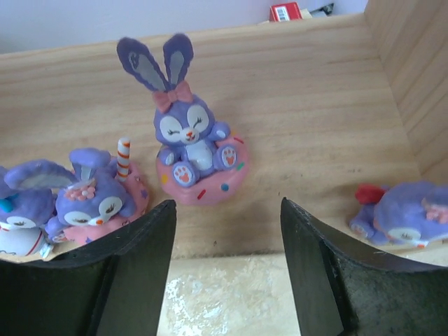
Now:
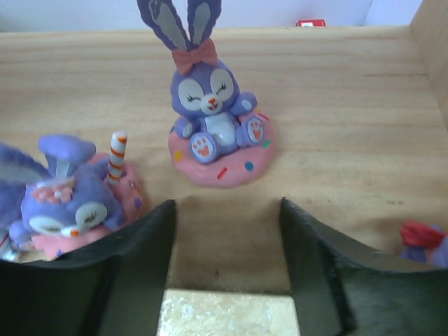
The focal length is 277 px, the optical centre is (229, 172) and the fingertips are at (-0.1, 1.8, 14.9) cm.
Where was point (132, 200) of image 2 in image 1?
[139, 192]
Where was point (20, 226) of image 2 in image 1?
[56, 221]
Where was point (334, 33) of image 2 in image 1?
[298, 26]
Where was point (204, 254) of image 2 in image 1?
[203, 229]
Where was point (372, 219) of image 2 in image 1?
[337, 186]
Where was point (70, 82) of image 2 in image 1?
[69, 95]
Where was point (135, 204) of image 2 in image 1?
[142, 195]
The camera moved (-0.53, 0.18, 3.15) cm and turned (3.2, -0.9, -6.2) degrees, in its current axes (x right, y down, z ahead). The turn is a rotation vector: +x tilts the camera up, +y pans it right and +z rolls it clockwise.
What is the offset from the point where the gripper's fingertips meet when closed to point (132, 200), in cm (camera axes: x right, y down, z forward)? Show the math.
Same point in image 1: (139, 192)
Lens distortion: small, but the point shifts too little to triangulate reliably
Depth ≈ 14.3 cm
Right of the camera = (x − centre x) × depth / focal length = (132 − 229) × 14.3 / 277 = -5.0 cm
Down from the camera = (y − centre y) × depth / focal length = (200 − 172) × 14.3 / 277 = 1.4 cm
From the fingertips = (right, down, depth) − fingertips = (-5.0, 1.4, 14.3) − (-0.1, 1.8, 14.9) = (-4.9, -0.4, -0.6) cm
Would closing now pinch that exact spot? maybe
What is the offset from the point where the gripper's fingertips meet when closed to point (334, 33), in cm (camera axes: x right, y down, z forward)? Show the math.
Same point in image 1: (298, 26)
Lens distortion: small
Corrected for the turn = (298, 26) rotated by (-3.2, 0.9, 6.2) degrees = (315, 53)
Disparity in y = 53 − 33 = 20 px
Pixels from centre = 53 − 172 = -119 px
Depth = (focal length × move down − pixels from centre × move ahead) / disparity = (277 × 0.18 − (-119) × 3.15) / 20 = (49.86 − (-374.85)) / 20 = 424.71 / 20 = 21.2 cm
Right of the camera ≈ 8.1 cm
Down from the camera ≈ -10.8 cm
From the fingertips = (right, down, depth) − fingertips = (8.1, -10.8, 21.2) − (-0.1, 1.8, 14.9) = (8.2, -12.6, 6.3) cm
Would closing now pinch that exact spot? no
